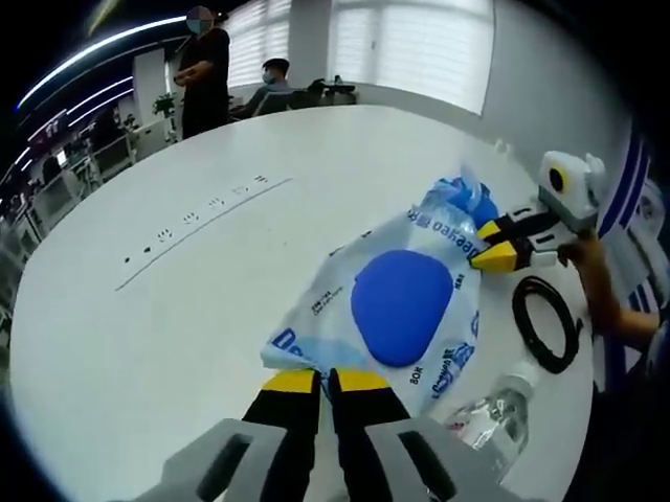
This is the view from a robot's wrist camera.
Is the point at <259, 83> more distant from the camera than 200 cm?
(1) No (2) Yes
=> 2
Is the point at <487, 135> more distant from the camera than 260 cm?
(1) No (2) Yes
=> 1
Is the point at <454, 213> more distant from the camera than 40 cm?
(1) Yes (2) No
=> 2
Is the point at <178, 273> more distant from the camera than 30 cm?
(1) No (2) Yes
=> 1
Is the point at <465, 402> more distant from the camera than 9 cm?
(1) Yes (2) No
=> 1
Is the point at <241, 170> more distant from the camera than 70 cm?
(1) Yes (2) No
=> 2
